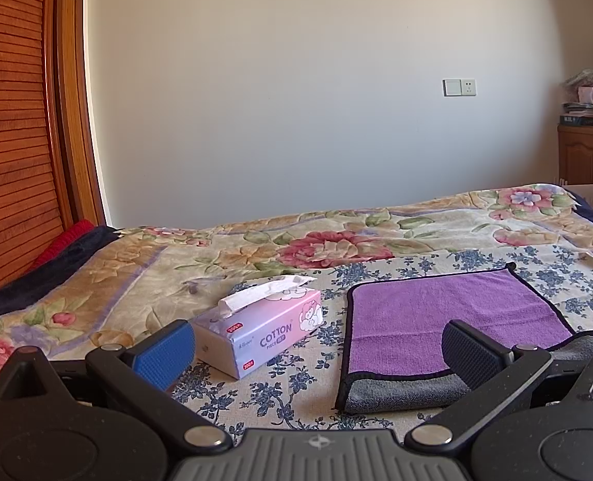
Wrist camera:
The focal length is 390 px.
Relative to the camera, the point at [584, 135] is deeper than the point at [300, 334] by 0.93 m.
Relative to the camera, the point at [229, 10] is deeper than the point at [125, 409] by 1.54 m.
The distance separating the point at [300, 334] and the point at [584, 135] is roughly 1.76 m.
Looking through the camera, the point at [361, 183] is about 1.82 m away.
